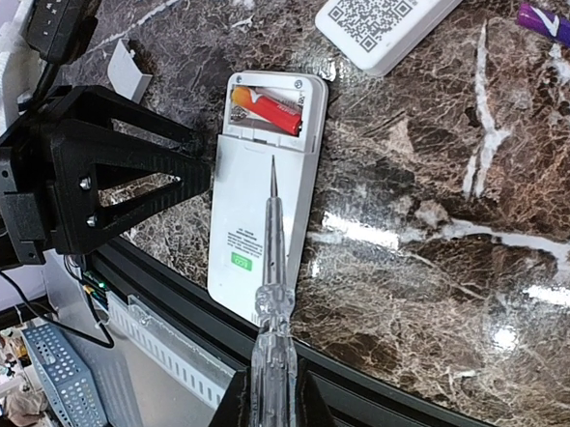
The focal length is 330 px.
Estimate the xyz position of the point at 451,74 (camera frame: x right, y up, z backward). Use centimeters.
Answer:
(6.8, 5.6, -11.5)

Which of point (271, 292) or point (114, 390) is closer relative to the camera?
point (271, 292)

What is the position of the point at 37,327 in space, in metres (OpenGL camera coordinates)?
(-0.521, -0.240, -0.533)

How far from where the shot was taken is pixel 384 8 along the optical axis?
0.104 m

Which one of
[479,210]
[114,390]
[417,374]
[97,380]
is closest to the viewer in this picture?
[479,210]

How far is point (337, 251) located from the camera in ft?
0.535

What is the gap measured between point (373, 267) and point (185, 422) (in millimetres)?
298

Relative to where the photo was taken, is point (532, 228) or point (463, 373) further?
point (463, 373)

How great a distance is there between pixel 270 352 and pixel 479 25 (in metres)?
0.142

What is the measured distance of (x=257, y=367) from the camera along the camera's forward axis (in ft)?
0.278

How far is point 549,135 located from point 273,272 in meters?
0.117

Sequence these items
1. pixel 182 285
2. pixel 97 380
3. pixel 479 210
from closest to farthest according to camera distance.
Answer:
1. pixel 479 210
2. pixel 182 285
3. pixel 97 380

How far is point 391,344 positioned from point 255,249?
8.7cm

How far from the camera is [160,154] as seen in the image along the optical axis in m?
0.152

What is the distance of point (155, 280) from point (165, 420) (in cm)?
21.5

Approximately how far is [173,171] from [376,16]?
0.119 m

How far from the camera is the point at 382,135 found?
5.46 inches

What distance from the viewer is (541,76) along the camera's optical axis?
0.094 meters

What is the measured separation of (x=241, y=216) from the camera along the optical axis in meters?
0.171

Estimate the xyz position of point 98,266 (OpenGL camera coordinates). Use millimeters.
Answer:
(-220, -62, -344)

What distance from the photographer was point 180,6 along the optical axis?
0.624ft

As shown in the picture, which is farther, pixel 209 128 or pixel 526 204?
pixel 209 128

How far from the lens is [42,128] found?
0.372ft
